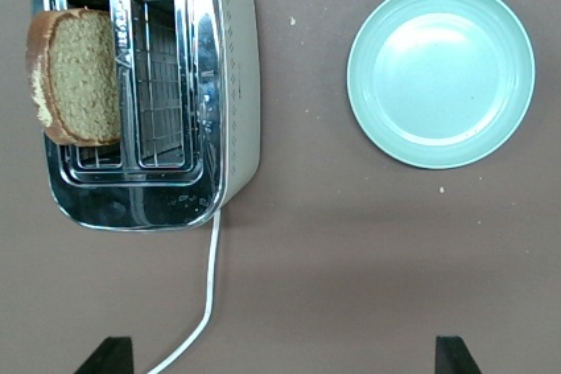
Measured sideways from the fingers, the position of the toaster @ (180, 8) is ninety-seven millimetres to the left.
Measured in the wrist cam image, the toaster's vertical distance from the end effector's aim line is one hundred fifty-three millimetres up.
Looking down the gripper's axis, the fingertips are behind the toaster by two hundred forty-four millimetres.
